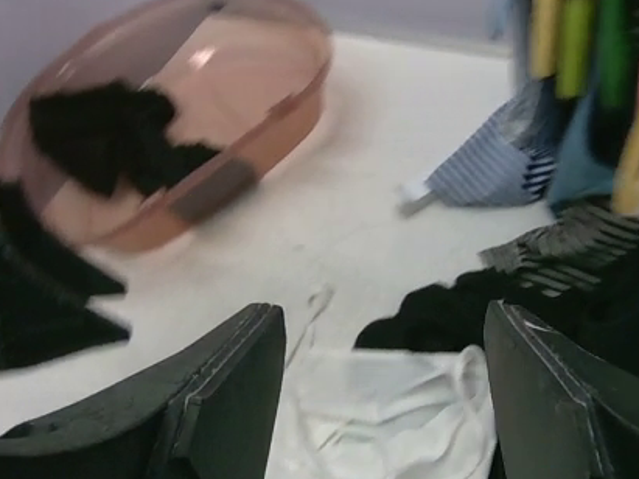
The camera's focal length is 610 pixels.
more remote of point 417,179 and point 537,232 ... point 417,179
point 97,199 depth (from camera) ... 83.2 centimetres
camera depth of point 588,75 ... 30.2 centimetres
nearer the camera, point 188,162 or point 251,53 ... point 188,162
